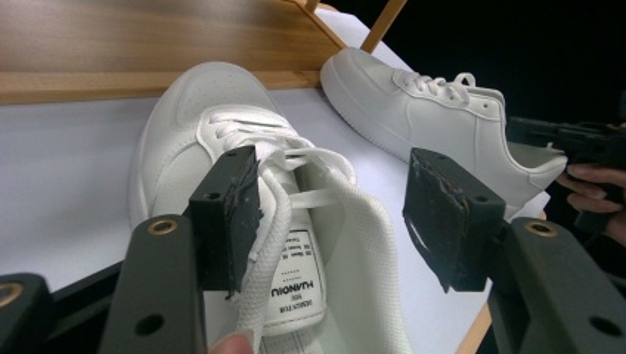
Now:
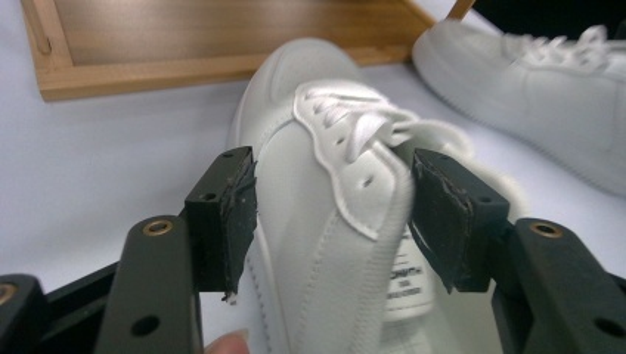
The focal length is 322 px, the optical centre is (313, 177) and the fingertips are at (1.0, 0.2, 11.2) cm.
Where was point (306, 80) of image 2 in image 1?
[213, 104]
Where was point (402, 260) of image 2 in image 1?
[295, 275]
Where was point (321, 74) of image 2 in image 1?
[228, 98]
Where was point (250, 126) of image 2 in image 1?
[154, 147]
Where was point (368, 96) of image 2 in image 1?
[270, 122]
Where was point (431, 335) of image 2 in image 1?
[325, 344]
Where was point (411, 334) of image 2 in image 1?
[306, 344]
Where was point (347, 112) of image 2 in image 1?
[246, 138]
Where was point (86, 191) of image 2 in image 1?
out of view
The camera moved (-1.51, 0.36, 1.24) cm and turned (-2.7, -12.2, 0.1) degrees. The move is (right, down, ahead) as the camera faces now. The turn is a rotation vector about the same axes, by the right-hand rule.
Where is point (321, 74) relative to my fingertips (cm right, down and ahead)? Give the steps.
Match in image 1: (228, 98)
Lens distortion: small
With the camera's turn undone = (228, 98) rotated by (2.7, 12.2, -0.1) degrees = (298, 85)
Disparity in x = 298 − 321 = -23 px
Pixels from centre = 298 − 313 = -15 px
Depth = (focal length × move right − pixels from centre × move ahead) ÷ disparity = (322 × (-1.51) − (-15) × 1.24) ÷ (-23) = (-486.22 − (-18.6)) ÷ (-23) = -467.62 ÷ (-23) = 20.3 cm
Right of the camera = (x − centre x) × depth ÷ focal length = (321 − 313) × 20.3 ÷ 322 = 0.5 cm
Down from the camera = (y − centre y) × depth ÷ focal length = (74 − 177) × 20.3 ÷ 322 = -6.5 cm
From the fingertips = (right, down, depth) − fingertips = (0.5, -6.5, 20.3) − (1.0, 0.2, 11.2) = (-0.5, -6.7, 9.1) cm
If I closed now, would that point be between the fingertips? no
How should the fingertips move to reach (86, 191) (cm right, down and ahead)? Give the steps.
Match in image 1: out of view, so can't triangulate
Depth by eye ≈ 17.2 cm
Right of the camera ≈ -12.3 cm
Down from the camera ≈ 0.7 cm
From the fingertips = (right, down, depth) − fingertips = (-12.3, 0.7, 17.2) − (1.0, 0.2, 11.2) = (-13.3, 0.5, 6.0) cm
If I closed now, would that point be between the fingertips? no
